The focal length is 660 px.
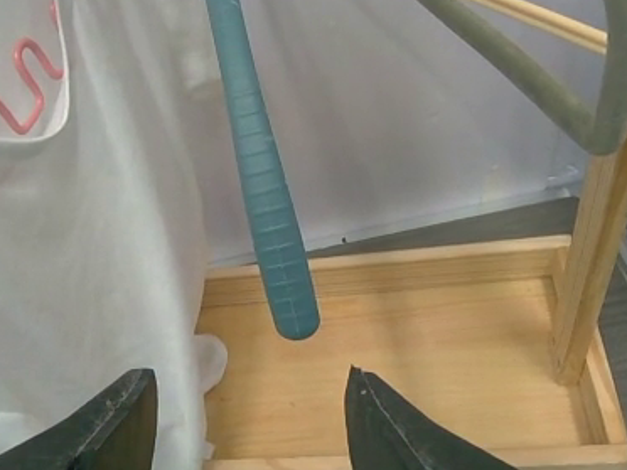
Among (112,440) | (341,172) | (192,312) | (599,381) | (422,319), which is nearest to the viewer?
(112,440)

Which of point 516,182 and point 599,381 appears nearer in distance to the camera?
point 599,381

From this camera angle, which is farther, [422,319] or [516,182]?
[516,182]

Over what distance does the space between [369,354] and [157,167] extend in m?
0.315

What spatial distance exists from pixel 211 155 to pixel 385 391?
0.600 meters

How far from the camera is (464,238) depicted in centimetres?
75.5

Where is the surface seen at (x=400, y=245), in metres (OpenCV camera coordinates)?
(0.097, 0.013, 0.761)

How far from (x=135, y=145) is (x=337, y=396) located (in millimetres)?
330

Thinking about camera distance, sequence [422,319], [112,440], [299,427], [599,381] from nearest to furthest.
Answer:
1. [112,440]
2. [599,381]
3. [299,427]
4. [422,319]

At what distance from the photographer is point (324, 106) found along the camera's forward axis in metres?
0.679

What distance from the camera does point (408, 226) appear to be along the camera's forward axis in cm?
78.3

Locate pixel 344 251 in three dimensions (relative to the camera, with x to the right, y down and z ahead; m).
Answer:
(0.035, 0.020, 0.766)

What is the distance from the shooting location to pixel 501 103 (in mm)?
706

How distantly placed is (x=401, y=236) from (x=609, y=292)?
22.2 centimetres

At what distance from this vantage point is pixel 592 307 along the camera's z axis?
508mm

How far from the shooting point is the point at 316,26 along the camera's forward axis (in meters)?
0.619

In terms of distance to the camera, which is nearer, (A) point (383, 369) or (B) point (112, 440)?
(B) point (112, 440)

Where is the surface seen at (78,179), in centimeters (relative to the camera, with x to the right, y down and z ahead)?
(-14.0, -3.3, 38.9)

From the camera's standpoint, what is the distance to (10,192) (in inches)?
13.88

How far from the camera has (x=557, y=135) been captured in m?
0.746

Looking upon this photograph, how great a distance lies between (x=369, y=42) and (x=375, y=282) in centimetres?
23.4

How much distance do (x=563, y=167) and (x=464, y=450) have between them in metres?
0.738

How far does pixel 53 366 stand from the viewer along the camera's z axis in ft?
1.309
